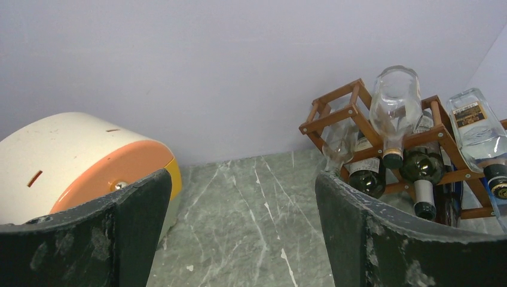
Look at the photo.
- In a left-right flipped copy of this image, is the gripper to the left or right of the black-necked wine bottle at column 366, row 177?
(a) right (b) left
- a
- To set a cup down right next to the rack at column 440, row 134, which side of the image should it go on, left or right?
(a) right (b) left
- a
